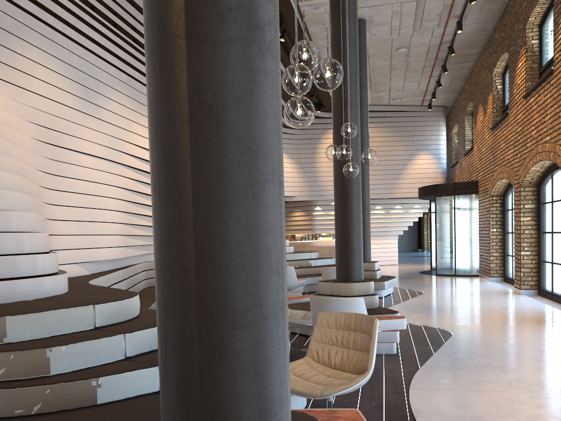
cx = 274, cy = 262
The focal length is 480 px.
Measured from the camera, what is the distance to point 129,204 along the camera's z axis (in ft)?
25.5

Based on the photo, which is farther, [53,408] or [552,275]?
[552,275]

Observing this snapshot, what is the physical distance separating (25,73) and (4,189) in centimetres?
193

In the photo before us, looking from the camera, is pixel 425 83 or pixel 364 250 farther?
pixel 425 83

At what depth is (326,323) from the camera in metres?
3.61

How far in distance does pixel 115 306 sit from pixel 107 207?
380 cm

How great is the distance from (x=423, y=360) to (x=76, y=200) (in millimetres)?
4641

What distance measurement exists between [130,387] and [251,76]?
7.44ft

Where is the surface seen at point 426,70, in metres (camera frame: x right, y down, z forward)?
(4.51, -5.72, 14.38)

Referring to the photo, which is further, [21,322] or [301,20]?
[301,20]

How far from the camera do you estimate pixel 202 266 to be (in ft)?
3.97

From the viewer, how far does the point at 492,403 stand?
12.2ft

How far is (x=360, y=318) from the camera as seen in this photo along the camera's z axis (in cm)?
347

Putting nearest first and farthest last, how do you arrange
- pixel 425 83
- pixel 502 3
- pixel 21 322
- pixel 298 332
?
pixel 21 322, pixel 298 332, pixel 502 3, pixel 425 83

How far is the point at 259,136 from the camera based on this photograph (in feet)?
4.06

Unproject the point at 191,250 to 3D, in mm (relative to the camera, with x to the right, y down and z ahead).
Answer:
(-209, -31, 1213)

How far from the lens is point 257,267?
1.24m

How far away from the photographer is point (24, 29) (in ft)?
17.6

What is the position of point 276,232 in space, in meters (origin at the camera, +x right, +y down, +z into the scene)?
(0.00, -0.08, 1.30)

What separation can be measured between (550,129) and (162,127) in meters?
8.47

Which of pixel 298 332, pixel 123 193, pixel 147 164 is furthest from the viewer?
pixel 147 164

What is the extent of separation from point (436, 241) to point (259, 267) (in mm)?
14385

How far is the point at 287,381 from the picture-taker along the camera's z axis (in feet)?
4.45
